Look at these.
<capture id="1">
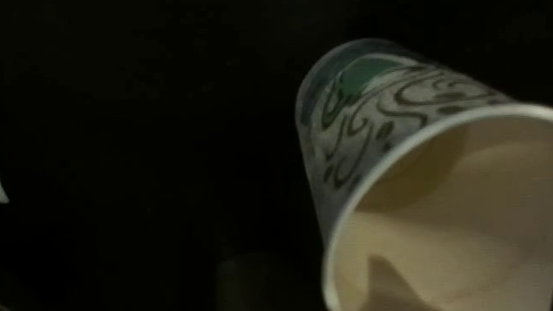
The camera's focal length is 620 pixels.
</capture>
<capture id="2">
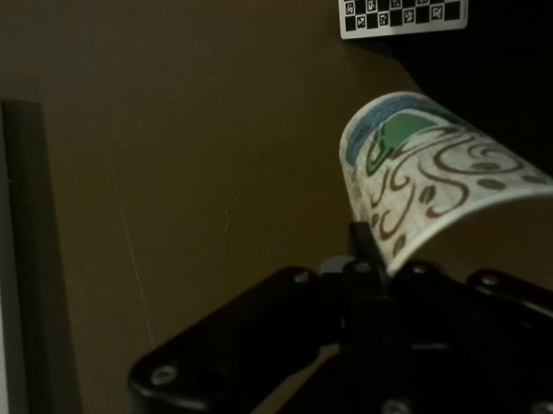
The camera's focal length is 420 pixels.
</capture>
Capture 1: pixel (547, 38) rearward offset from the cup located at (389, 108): 3.9in
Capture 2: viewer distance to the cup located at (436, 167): 5.5in
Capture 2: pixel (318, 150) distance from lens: 20.4in
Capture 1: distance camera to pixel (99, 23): 9.4in
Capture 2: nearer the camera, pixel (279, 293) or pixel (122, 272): pixel (279, 293)
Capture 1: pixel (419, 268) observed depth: 7.9in
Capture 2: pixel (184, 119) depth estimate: 20.4in
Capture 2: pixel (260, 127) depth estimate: 20.7in
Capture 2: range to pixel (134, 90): 21.0in
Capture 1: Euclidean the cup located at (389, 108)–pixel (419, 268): 2.3in
